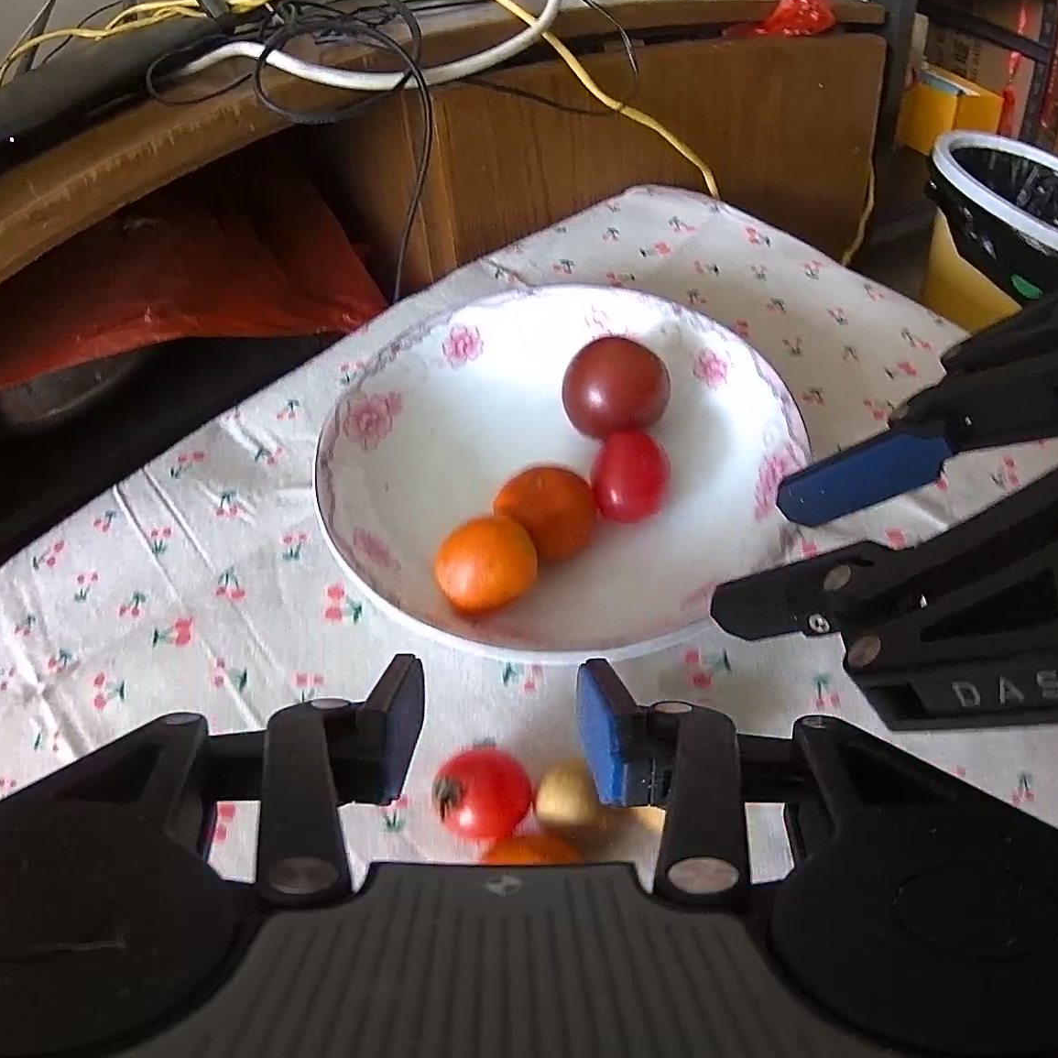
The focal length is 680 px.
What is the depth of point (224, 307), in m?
0.33
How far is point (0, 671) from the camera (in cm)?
22.0
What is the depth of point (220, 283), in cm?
34.2
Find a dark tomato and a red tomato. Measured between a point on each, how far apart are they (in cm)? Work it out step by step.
Dark tomato: pixel (616, 384), depth ≈ 24.1 cm
Red tomato: pixel (631, 471), depth ≈ 22.6 cm
Offset in the image plane ≈ 3.2 cm
Depth offset = 24.1 - 22.6 = 1.5 cm
Total distance = sqrt(offset in the image plane^2 + depth offset^2) = sqrt(3.2^2 + 1.5^2) = 3.5 cm
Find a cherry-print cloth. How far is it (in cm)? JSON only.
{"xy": [193, 587], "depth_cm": 24.2}
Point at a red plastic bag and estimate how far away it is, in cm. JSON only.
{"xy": [199, 260], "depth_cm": 33.9}
